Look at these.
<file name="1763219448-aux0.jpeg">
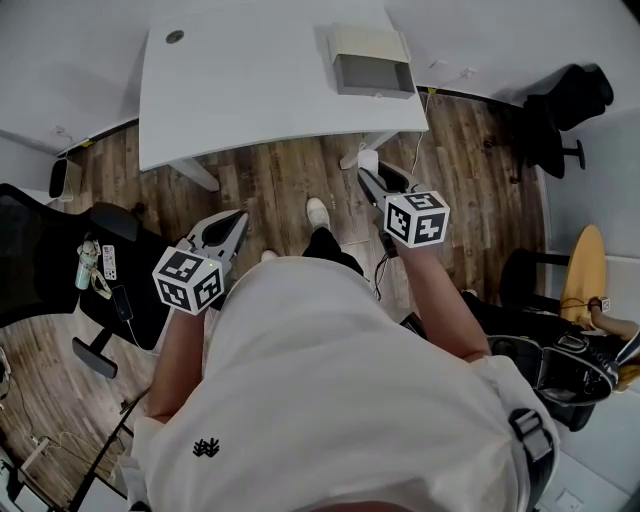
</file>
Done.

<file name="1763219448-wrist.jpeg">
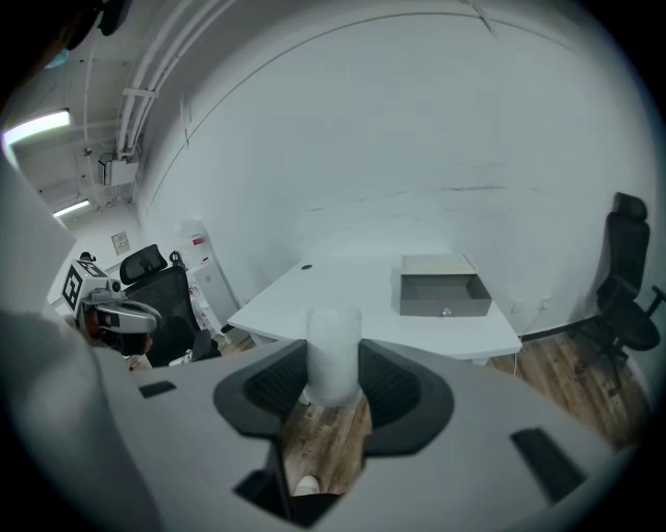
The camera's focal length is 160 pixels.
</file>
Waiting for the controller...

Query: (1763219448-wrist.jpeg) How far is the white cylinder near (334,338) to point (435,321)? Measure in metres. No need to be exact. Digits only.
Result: 0.34
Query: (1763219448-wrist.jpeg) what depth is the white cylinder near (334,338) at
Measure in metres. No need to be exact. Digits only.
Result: 0.10
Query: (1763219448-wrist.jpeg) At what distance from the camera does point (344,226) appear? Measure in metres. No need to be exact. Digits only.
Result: 0.79
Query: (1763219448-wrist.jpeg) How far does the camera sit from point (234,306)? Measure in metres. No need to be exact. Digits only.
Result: 1.43
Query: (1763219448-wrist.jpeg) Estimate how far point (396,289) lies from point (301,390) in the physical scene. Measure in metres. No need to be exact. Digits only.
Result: 0.45
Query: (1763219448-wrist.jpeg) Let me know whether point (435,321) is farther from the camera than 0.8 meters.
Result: No.
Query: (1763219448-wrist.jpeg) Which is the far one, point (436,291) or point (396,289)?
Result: point (396,289)
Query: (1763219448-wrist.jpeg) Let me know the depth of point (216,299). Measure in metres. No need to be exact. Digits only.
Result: 1.27
